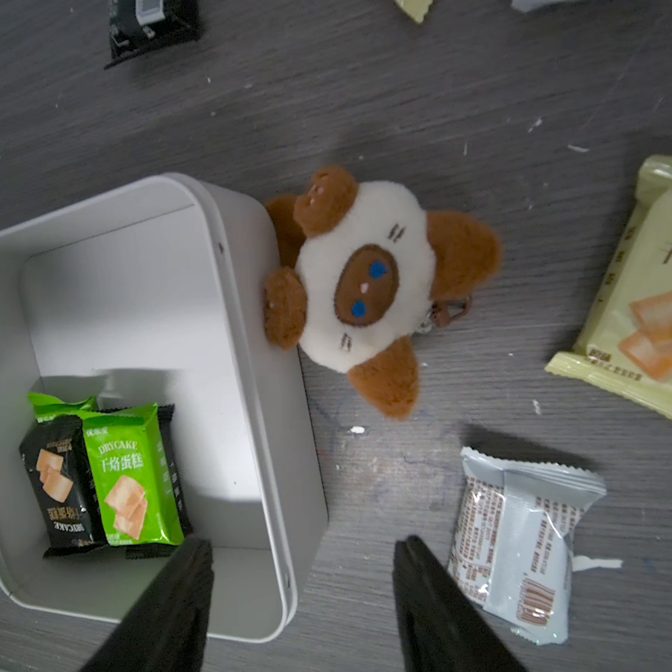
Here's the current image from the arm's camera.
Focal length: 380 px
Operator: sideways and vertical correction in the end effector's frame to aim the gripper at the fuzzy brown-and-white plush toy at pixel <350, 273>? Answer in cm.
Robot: right by 1.3 cm; up by 4.4 cm
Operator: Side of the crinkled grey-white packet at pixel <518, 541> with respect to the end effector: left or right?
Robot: right
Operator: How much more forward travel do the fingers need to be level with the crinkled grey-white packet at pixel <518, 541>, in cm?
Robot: about 4.7 cm
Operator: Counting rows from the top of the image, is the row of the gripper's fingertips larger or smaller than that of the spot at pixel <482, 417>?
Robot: larger
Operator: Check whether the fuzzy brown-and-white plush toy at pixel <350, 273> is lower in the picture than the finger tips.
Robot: no
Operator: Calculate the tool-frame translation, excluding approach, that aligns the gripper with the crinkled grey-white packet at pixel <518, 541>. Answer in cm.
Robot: right by 8.7 cm; down by 5.8 cm
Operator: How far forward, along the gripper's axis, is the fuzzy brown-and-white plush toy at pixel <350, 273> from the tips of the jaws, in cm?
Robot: about 7.7 cm
